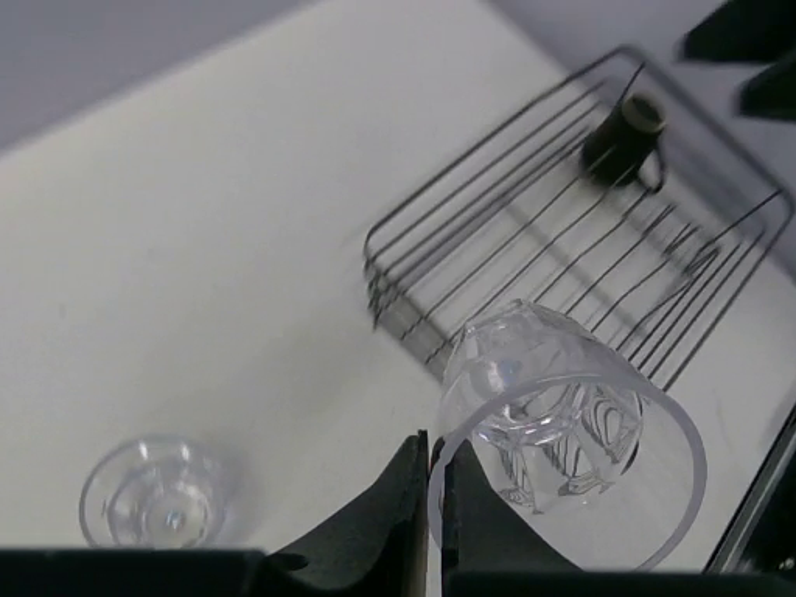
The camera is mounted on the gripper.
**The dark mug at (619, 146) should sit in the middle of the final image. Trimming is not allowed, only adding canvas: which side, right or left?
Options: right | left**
right

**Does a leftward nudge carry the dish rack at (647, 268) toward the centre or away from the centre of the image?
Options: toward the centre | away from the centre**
toward the centre

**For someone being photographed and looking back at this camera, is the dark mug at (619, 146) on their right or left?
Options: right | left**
left

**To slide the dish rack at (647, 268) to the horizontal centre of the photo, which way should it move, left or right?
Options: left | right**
left

